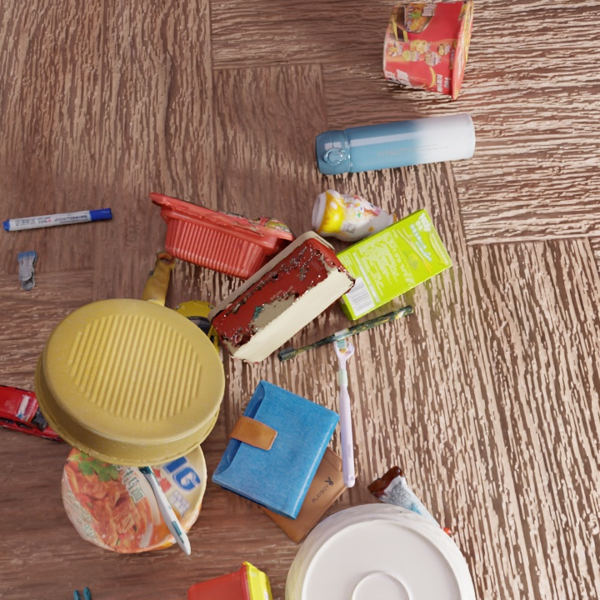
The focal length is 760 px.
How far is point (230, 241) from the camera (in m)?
0.921
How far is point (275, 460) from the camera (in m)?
0.849
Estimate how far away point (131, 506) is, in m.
0.786
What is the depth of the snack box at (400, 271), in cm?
98.8
